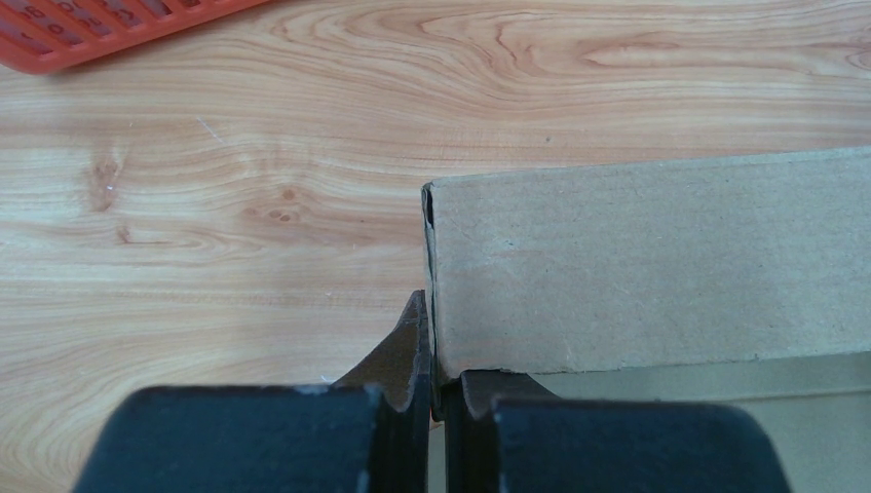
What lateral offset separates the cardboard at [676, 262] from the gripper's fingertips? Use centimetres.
Looks like 5.0 cm to the right.
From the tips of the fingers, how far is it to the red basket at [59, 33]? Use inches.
Distance is 8.3 in.
